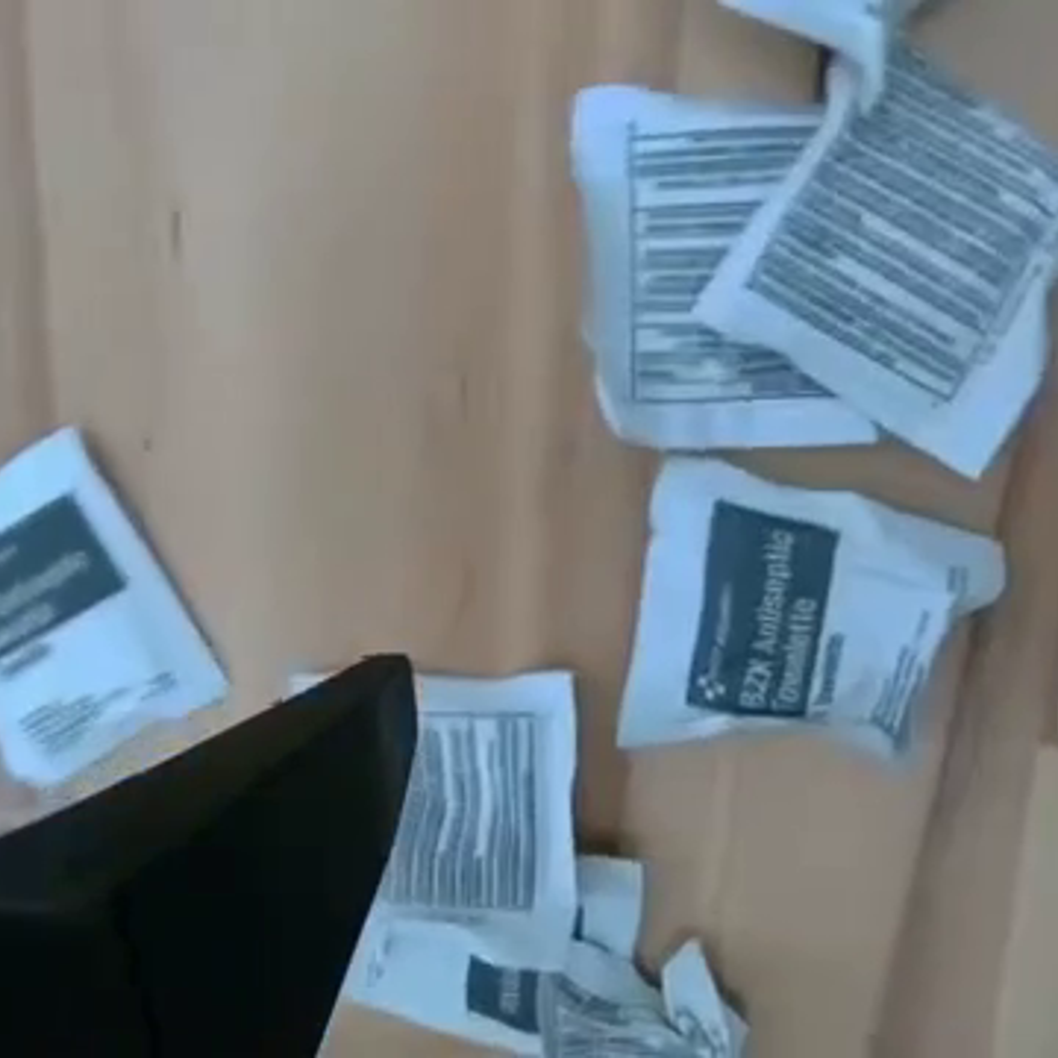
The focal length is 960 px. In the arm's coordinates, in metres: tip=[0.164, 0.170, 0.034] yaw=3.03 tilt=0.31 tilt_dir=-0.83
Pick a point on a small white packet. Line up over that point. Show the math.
Small white packet: pixel (889, 268)
Spot straight below the gripper: (795, 616)
Gap right in the picture ≈ 0.013 m
Gap up in the picture ≈ 0.052 m
Picture right, in the arm's axes = (cos(yaw), sin(yaw)) = (cos(3.03), sin(3.03)) = (-0.994, 0.111)
Picture up, in the arm's axes = (-sin(yaw), cos(yaw)) = (-0.111, -0.994)
Move = gap right × picture right + gap up × picture up = 0.013 × (-0.994, 0.111) + 0.052 × (-0.111, -0.994) = (-0.019, -0.050) m
Goal = tip + move = (0.164, 0.170) + (-0.019, -0.050) = (0.145, 0.120) m
Length of the move = √((-0.019)² + (-0.050)²) = 0.053 m
Lined up before the move (within 0.02 m)? 0.053 ≥ 0.02, so no
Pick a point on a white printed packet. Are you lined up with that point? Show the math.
White printed packet: pixel (42, 598)
Spot straight below the gripper: (795, 616)
Gap right in the picture ≈ -0.138 m
Gap up in the picture ≈ -0.002 m
Picture right, in the arm's axes = (cos(yaw), sin(yaw)) = (cos(3.03), sin(3.03)) = (-0.994, 0.111)
Picture up, in the arm's axes = (-sin(yaw), cos(yaw)) = (-0.111, -0.994)
Move = gap right × picture right + gap up × picture up = -0.138 × (-0.994, 0.111) + (-0.002) × (-0.111, -0.994) = (0.137, -0.013) m
Goal = tip + move = (0.164, 0.170) + (0.137, -0.013) = (0.301, 0.157) m
Length of the move = √(0.137² + (-0.013)²) = 0.138 m
Lined up (within 0.02 m)? 0.138 ≥ 0.02, so no
